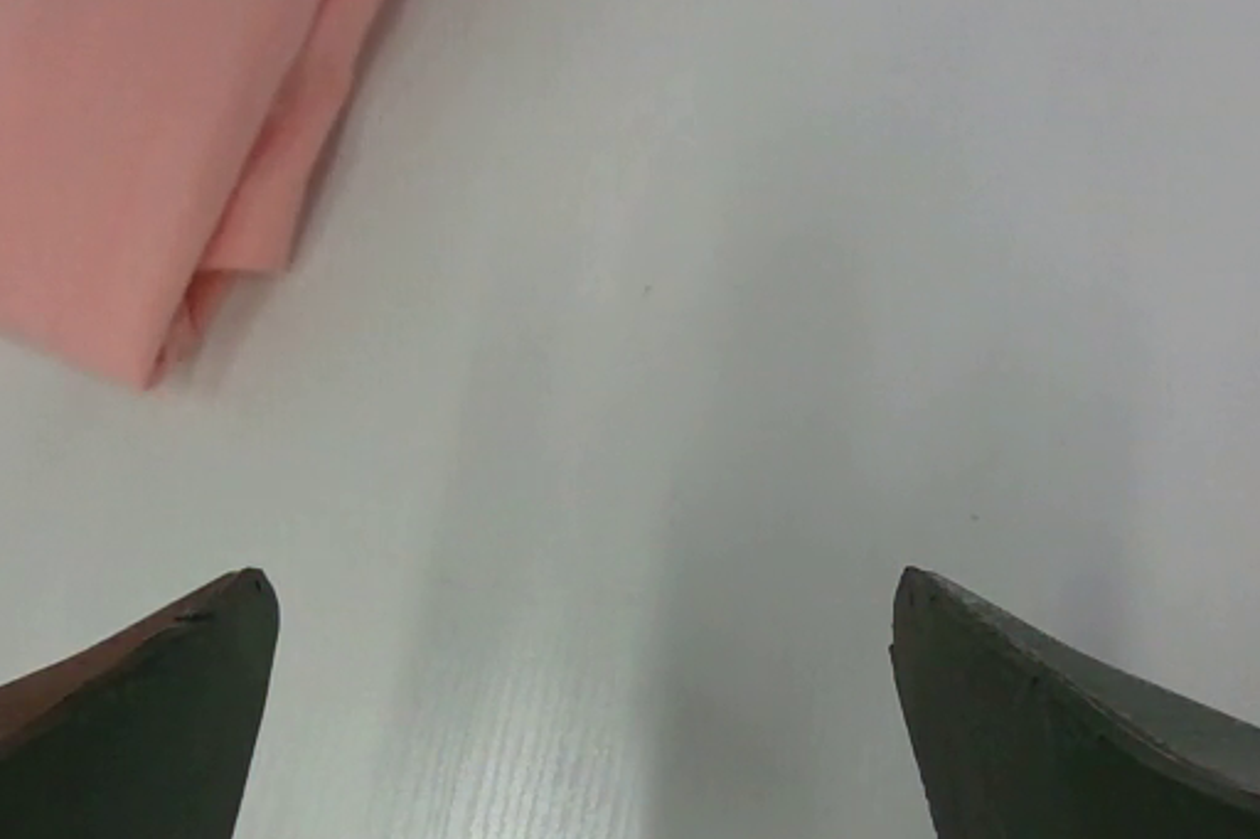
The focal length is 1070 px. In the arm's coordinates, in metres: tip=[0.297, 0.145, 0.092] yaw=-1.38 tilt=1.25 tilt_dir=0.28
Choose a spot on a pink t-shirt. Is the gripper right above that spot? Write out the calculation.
Pink t-shirt: pixel (20, 104)
Going straight down, the gripper lands at: (692, 683)
Gap right in the image ≈ -0.162 m
Gap up in the image ≈ 0.152 m
Image right, in the arm's axes = (cos(yaw), sin(yaw)) = (cos(-1.38), sin(-1.38)) = (0.190, -0.982)
Image up, in the arm's axes = (-sin(yaw), cos(yaw)) = (0.982, 0.190)
Move = gap right * image right + gap up * image up = -0.162 * (0.190, -0.982) + 0.152 * (0.982, 0.190) = (0.118, 0.188) m
Goal = tip + move = (0.297, 0.145) + (0.118, 0.188) = (0.415, 0.333) m
Length of the move = sqrt(0.118^2 + 0.188^2) = 0.222 m
Lined up (within 0.02 m)? 0.222 >= 0.02, so no
